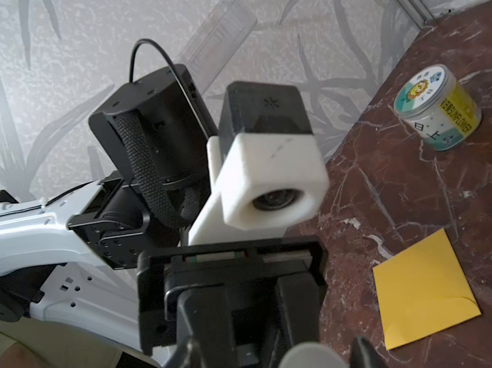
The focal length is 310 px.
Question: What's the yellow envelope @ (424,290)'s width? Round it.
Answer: It's about 11 centimeters across.

